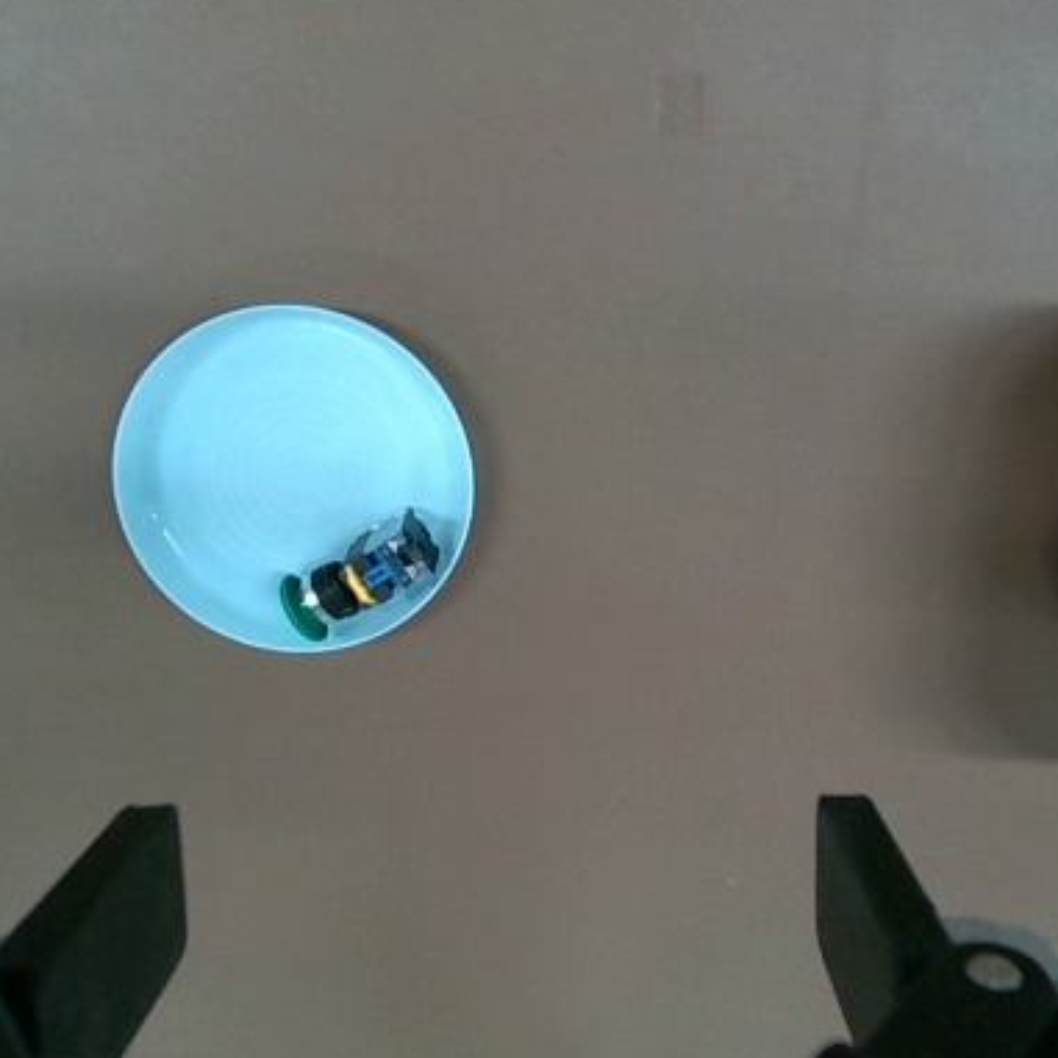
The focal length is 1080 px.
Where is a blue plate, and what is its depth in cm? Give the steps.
Pixel: (284, 429)
Opposite edges: (115, 479), (473, 479)
Span in pixels = 473 − 115 = 358 px
Actual span ≈ 18.4 cm
Distance from the camera = focal length × actual span / span in pixels = 1080 × 18.4 / 358 = 55.5 cm
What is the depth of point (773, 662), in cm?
59.1
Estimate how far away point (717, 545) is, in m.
0.576
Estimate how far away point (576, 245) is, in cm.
54.2
